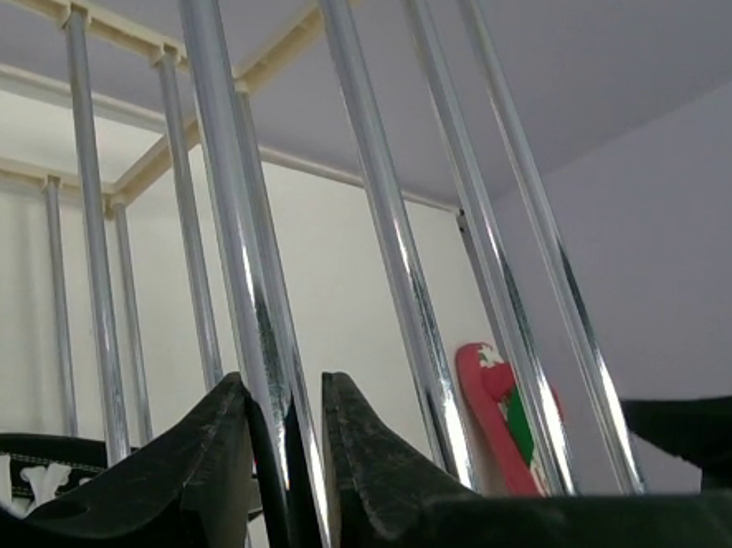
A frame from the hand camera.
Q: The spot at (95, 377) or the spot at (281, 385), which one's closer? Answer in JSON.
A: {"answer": "spot at (281, 385)"}
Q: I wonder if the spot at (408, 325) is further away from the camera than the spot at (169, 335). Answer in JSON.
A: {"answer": false}
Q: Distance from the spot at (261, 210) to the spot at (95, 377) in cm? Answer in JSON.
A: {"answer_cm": 37.9}
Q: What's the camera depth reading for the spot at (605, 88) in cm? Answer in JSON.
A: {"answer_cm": 79.6}
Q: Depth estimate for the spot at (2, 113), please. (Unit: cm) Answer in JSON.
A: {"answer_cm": 50.1}
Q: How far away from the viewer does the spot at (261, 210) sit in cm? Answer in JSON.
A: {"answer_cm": 14.1}
